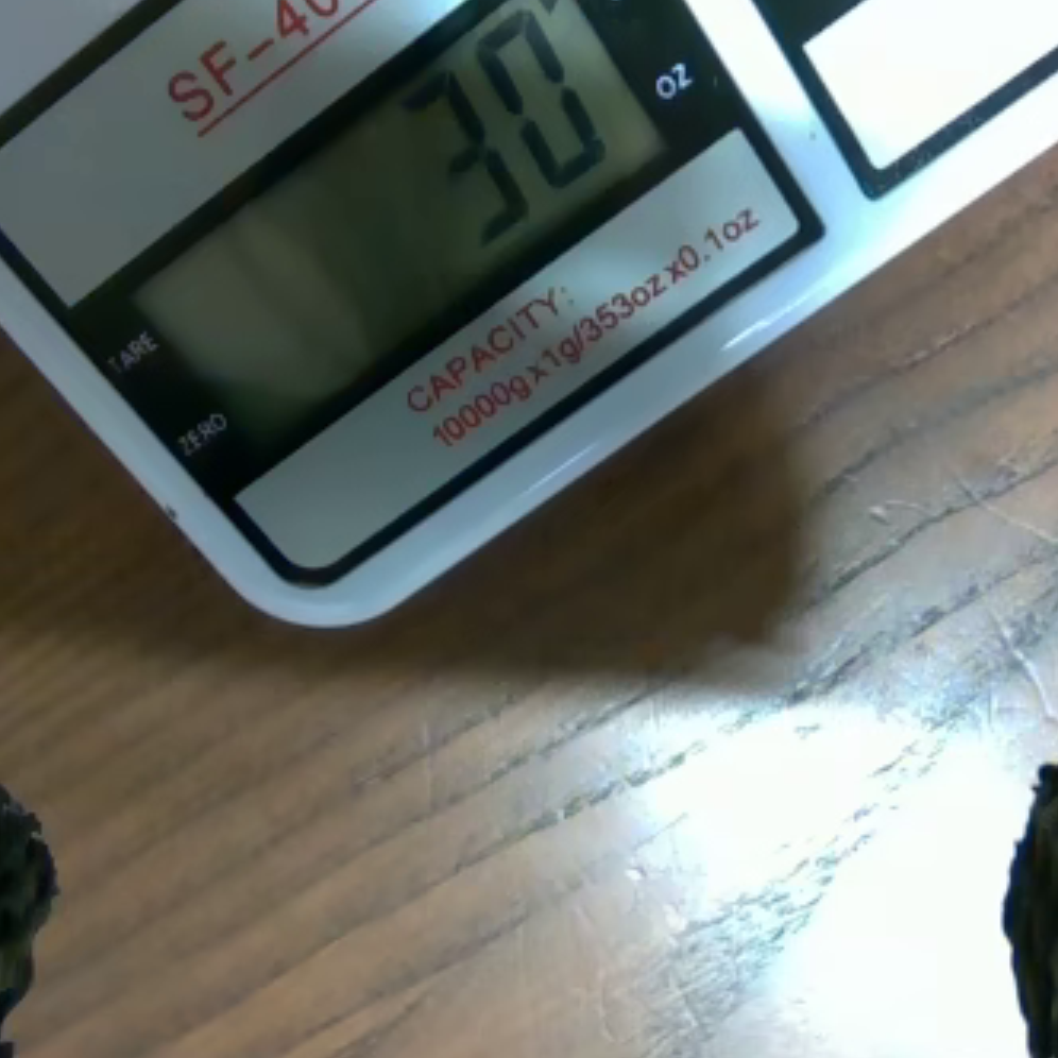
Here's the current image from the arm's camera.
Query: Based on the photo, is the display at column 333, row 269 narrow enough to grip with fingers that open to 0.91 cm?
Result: No.
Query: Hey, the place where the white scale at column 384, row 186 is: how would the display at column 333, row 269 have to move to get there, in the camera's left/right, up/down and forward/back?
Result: Right: 0.5 cm / up: 0.8 cm / back: 0.2 cm.
